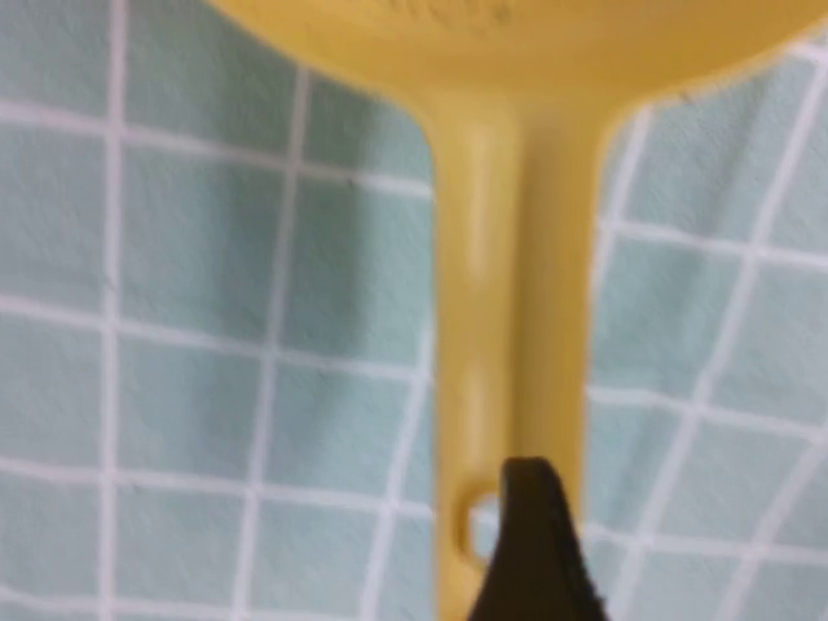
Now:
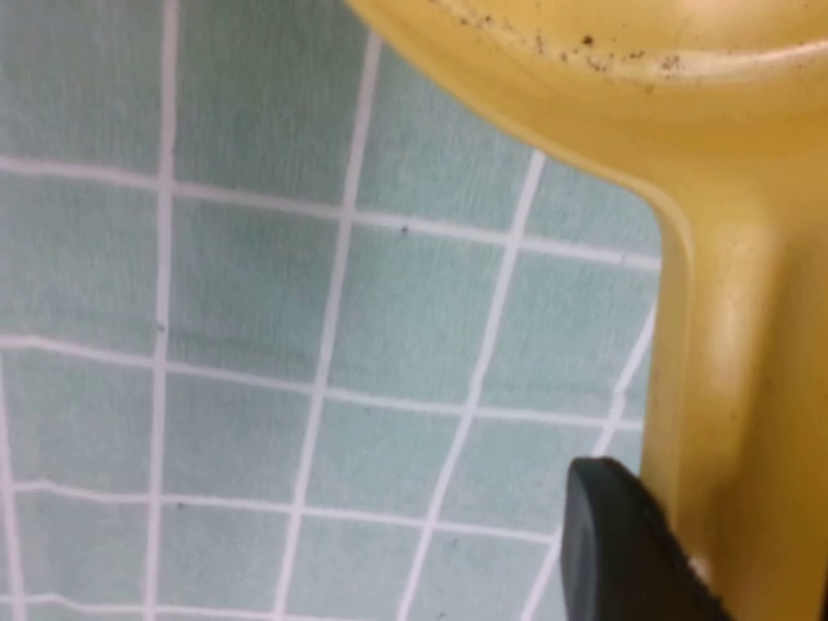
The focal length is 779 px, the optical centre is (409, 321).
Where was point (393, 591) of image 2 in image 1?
[356, 585]
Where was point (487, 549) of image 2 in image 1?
hidden
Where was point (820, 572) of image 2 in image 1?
on the gripper
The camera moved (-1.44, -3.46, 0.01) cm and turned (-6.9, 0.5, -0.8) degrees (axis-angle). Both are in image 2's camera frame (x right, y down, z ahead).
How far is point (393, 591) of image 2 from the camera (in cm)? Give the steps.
Same point in image 1: (356, 585)
Lens distortion: small
Without the rotation = (356, 585) rotated by (6.9, -0.5, 0.8) degrees = (348, 483)
Parallax in y = 483 - 591 = -108 px
Pixels from centre = 483 - 321 = 162 px
Depth = (focal length * move down - pixels from centre * move ahead) / parallax = (779 * (-3.46) - 162 * 0.01) / (-108) = (-2695.34 - 1.62) / (-108) = -2696.96 / (-108) = 25.0 cm
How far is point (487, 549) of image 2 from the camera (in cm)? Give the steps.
Same point in image 1: hidden, so can't triangulate
Estimated depth ≈ 23.9 cm
